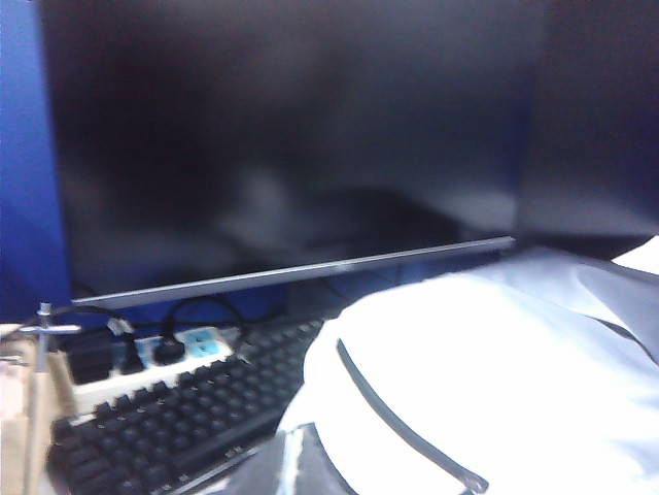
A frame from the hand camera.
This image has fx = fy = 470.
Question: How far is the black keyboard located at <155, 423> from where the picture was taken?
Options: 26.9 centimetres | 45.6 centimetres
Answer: 45.6 centimetres

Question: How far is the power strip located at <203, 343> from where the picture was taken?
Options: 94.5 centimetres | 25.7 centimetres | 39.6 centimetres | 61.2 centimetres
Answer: 61.2 centimetres

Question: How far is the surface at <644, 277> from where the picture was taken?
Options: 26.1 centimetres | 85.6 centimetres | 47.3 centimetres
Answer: 47.3 centimetres

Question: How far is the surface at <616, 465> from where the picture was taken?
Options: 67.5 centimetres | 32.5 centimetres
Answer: 32.5 centimetres

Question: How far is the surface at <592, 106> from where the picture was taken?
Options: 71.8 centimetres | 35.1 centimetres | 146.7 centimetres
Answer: 71.8 centimetres

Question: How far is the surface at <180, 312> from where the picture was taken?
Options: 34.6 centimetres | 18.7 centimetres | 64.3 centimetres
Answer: 64.3 centimetres

